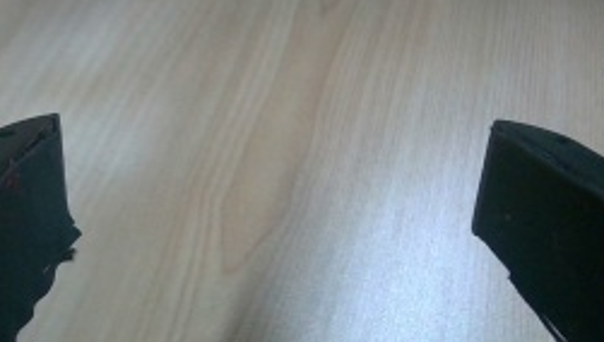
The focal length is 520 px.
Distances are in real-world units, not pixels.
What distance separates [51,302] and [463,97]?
17.9 cm

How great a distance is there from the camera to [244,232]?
185 mm

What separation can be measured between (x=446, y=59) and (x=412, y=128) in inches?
1.68

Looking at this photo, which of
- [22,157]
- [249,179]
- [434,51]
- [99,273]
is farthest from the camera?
[434,51]

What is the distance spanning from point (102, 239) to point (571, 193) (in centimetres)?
14.2

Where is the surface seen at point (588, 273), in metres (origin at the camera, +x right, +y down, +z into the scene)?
(0.040, 0.014, 0.081)

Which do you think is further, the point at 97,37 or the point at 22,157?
the point at 97,37

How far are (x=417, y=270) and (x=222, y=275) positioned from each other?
6.8 cm

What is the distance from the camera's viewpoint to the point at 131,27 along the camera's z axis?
0.215 m

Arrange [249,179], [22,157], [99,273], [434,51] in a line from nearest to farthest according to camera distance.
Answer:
[22,157]
[99,273]
[249,179]
[434,51]

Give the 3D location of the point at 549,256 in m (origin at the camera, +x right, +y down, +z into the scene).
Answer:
(0.038, 0.013, 0.088)

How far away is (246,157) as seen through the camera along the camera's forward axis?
198mm

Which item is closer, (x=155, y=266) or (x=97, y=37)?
(x=155, y=266)

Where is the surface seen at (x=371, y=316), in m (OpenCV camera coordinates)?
(0.022, 0.048, 0.182)

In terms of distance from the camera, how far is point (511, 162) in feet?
0.314

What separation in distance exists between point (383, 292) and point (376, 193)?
0.119 feet

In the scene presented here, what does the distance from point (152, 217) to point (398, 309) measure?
8.9 centimetres

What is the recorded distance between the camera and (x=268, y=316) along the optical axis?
0.174 metres

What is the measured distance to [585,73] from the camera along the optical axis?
0.821ft

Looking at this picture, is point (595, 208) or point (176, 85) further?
point (176, 85)

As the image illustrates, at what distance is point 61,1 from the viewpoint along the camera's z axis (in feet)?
0.702

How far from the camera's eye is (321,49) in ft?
0.751

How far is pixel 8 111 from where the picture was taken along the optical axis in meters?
0.186
